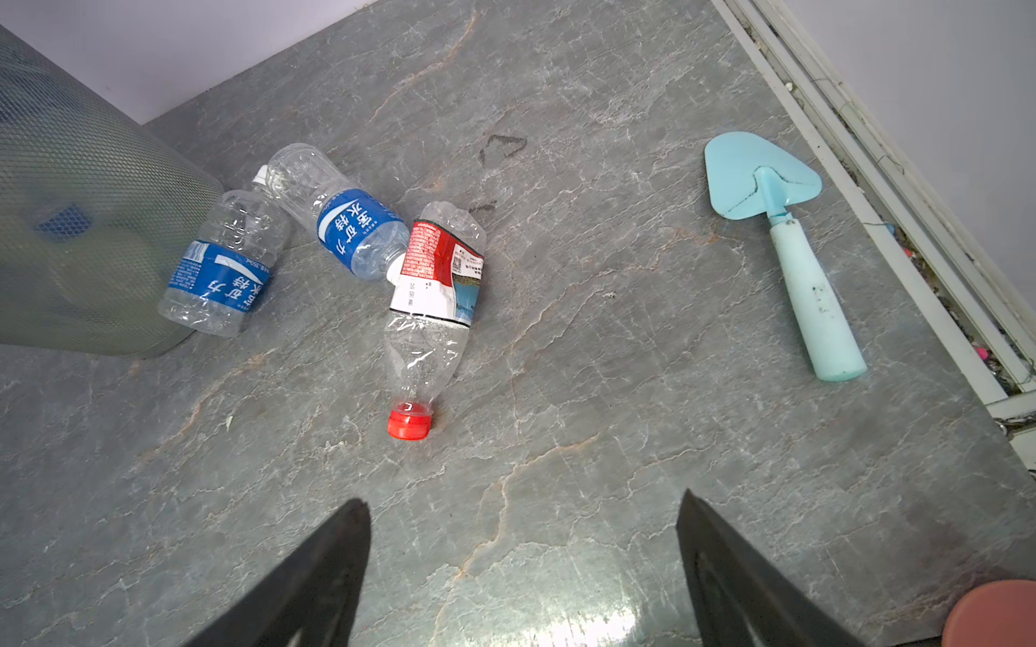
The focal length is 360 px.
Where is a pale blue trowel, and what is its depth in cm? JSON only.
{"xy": [761, 180], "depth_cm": 26.0}
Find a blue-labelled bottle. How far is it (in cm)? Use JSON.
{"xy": [358, 227], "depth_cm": 30.1}
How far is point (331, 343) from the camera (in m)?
0.343
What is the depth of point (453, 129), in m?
0.383
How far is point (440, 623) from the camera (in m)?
0.256
